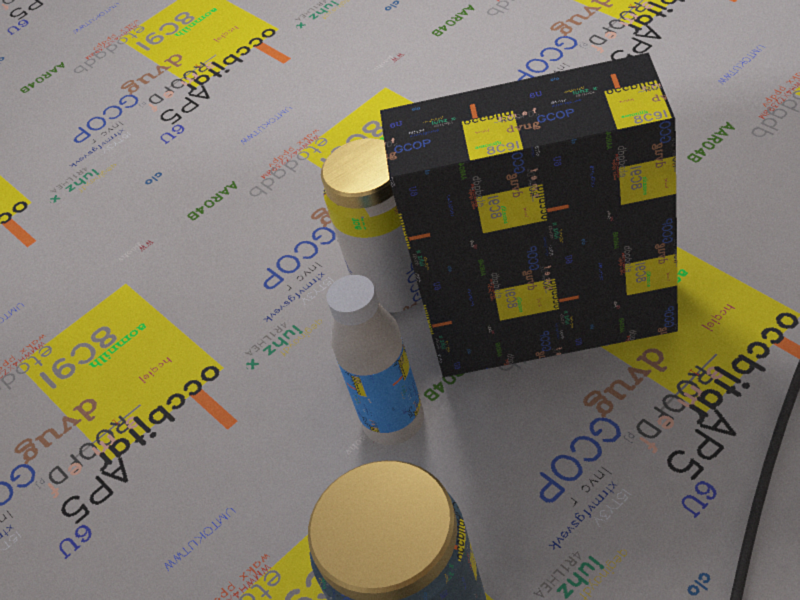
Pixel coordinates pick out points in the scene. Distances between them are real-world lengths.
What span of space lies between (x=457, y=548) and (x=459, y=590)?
0.026 m

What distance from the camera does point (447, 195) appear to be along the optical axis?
687 millimetres

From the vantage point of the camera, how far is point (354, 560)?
1.981 ft

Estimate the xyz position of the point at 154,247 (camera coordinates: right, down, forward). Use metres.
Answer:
(-0.206, -0.044, 0.965)

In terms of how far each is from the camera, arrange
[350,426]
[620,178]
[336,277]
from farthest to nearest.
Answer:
[336,277] → [350,426] → [620,178]

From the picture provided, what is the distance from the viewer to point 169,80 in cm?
111.5

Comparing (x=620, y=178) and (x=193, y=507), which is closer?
(x=620, y=178)

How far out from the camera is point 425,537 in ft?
1.983

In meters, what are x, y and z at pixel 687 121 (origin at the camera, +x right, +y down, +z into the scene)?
(0.236, -0.146, 0.942)

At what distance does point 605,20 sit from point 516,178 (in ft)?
1.395

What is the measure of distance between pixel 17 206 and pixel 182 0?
30.7cm

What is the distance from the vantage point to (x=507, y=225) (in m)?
0.711

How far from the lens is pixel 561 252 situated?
73.4 cm

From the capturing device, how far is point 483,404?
798 mm

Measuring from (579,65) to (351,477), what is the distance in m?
0.518

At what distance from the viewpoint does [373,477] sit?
2.083 feet

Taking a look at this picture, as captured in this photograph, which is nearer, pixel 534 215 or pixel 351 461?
pixel 534 215

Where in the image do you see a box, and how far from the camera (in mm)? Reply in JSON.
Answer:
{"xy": [540, 213], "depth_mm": 706}
